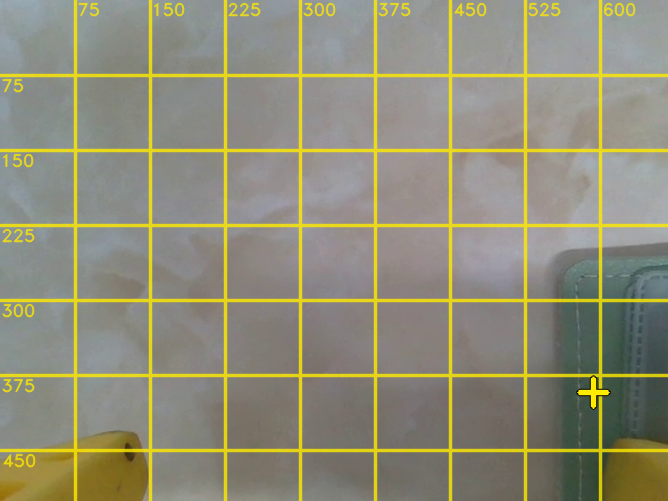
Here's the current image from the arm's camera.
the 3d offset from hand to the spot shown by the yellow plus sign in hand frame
Go 1.8 inches right, 0.4 inches up and 0.3 inches forward.

